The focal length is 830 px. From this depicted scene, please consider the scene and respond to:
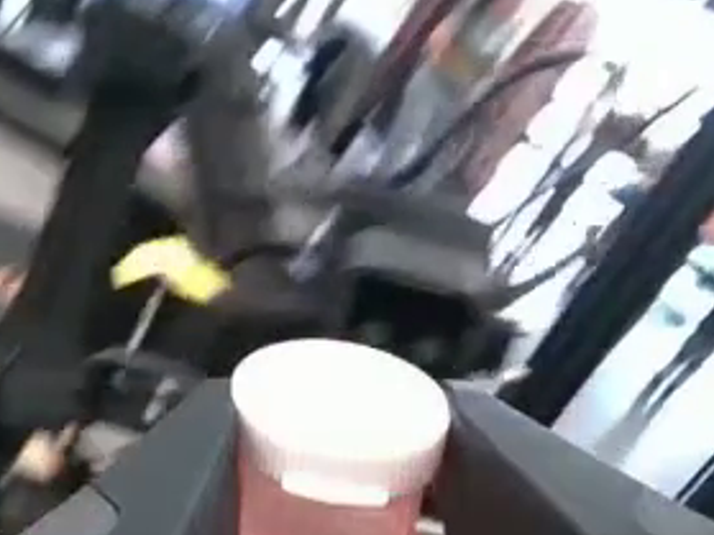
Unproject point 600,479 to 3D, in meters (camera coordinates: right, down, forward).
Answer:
(0.022, 0.019, 0.078)

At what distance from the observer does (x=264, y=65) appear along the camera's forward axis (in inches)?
20.17

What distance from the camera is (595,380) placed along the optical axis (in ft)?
2.199

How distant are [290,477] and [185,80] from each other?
40.3 cm

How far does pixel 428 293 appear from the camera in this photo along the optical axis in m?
0.280

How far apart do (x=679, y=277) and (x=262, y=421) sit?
59.5 cm

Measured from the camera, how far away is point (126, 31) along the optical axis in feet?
1.575

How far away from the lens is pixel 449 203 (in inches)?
13.06

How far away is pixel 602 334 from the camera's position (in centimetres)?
64.9

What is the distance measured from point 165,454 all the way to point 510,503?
3.4 centimetres

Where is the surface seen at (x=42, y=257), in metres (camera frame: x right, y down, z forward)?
(-0.217, -0.007, 0.548)

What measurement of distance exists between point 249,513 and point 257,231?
1.073ft

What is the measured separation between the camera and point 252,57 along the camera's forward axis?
47.6 centimetres

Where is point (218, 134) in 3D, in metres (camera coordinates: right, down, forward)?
(-0.075, -0.071, 0.439)

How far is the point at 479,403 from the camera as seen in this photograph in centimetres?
9.9

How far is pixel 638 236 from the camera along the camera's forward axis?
0.617 m

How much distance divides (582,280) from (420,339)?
0.386m

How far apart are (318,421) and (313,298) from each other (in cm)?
24.7
